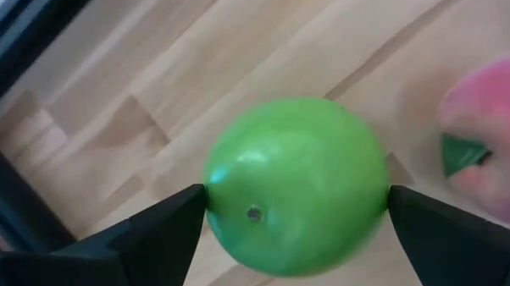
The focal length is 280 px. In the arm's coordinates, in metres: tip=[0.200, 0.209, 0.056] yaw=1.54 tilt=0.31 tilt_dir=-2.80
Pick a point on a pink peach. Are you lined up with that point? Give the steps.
Pink peach: at (500, 155)
Where the gripper would land: (298, 196)
Gap right in the image ≈ 0.082 m
Gap up in the image ≈ 0.016 m
Image right, in the arm's axes = (cos(yaw), sin(yaw)) = (cos(1.54), sin(1.54)) = (0.031, 1.000)
Image up, in the arm's axes = (-sin(yaw), cos(yaw)) = (-1.000, 0.031)
Move = gap right × image right + gap up × image up = 0.082 × (0.031, 1.000) + 0.016 × (-1.000, 0.031) = (-0.013, 0.082) m
Target = tip + move = (0.200, 0.209) + (-0.013, 0.082) = (0.187, 0.291) m
Length of the move = √((-0.013)² + 0.082²) = 0.083 m
Lined up (within 0.02 m)? 0.083 ≥ 0.02, so no
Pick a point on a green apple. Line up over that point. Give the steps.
Green apple: at (296, 184)
Where the gripper would land: (298, 196)
Gap right in the image ≈ -0.001 m
Gap up in the image ≈ 0.008 m
Image right, in the arm's axes = (cos(yaw), sin(yaw)) = (cos(1.54), sin(1.54)) = (0.031, 1.000)
Image up, in the arm's axes = (-sin(yaw), cos(yaw)) = (-1.000, 0.031)
Move = gap right × image right + gap up × image up = -0.001 × (0.031, 1.000) + 0.008 × (-1.000, 0.031) = (-0.008, -0.001) m
Target = tip + move = (0.200, 0.209) + (-0.008, -0.001) = (0.192, 0.208) m
Length of the move = √((-0.008)² + (-0.001)²) = 0.008 m
Lined up before the move (within 0.02 m)? 0.008 < 0.02, so yes
